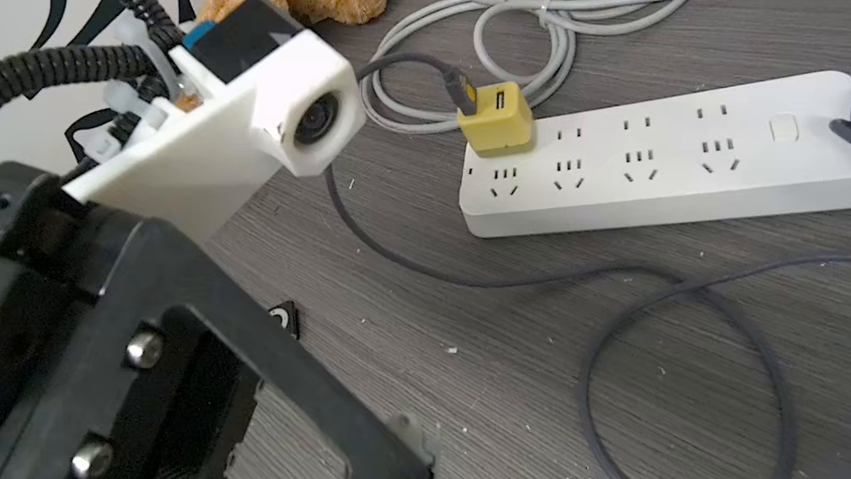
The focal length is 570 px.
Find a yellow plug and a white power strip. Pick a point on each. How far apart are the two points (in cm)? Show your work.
Yellow plug: pixel (495, 119), depth ≈ 34.9 cm
White power strip: pixel (666, 172), depth ≈ 33.1 cm
Gap across the image ≈ 10.3 cm
Depth gap = 34.9 - 33.1 = 1.8 cm
Distance = sqrt(gap across the image^2 + depth gap^2) = sqrt(10.3^2 + 1.8^2) = 10.5 cm
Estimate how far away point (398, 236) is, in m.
0.428
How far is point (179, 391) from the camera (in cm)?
13.5
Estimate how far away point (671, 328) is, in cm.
31.0
